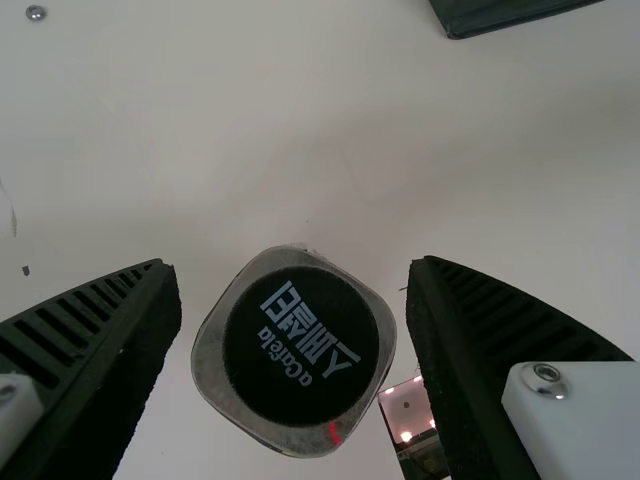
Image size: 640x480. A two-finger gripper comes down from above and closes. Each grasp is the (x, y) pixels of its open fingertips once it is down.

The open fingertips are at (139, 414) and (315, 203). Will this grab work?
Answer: No

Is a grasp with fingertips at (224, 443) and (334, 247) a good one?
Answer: Yes

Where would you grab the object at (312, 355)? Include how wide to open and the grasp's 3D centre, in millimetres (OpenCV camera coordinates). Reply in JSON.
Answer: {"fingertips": [[199, 276], [395, 430]], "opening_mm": 79, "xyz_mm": [-8, 38, 125]}

